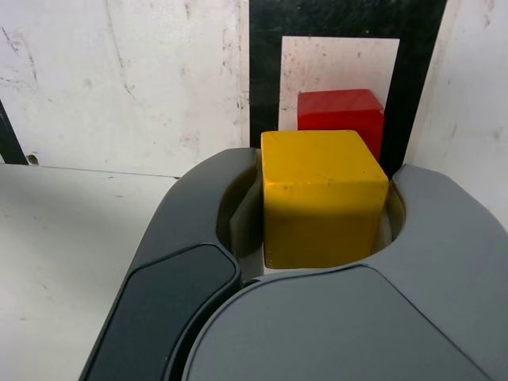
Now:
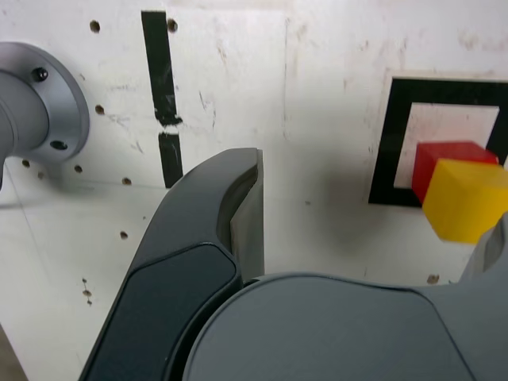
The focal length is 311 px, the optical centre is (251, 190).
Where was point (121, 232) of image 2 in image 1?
out of view
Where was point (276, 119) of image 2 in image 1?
[111, 66]
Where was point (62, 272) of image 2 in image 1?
out of view
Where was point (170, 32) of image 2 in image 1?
out of view
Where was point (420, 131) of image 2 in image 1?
[299, 77]
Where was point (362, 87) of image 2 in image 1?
[211, 14]
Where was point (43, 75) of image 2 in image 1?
out of view
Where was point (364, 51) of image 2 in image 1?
out of view
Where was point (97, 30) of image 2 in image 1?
out of view
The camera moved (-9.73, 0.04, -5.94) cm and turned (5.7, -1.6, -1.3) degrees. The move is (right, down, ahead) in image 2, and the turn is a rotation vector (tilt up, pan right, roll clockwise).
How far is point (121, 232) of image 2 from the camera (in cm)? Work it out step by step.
In image 1: out of view, so can't triangulate
Depth by eye ≈ 33.3 cm
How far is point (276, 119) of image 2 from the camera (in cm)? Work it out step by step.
In image 1: (111, 66)
Lens distortion: small
With the camera's turn undone = (111, 66) rotated by (-5.7, 1.6, 1.3) degrees = (128, 99)
Shift in x = 128 − 276 = -148 px
Pixels from centre = 128 − 251 = -123 px
Depth = (focal length × move right − pixels from centre × move ahead) ÷ shift = (311 × (-9.73) − (-123) × (-5.94)) ÷ (-148) = (-3026.03 − 730.62) ÷ (-148) = -3756.65 ÷ (-148) = 25.4 cm
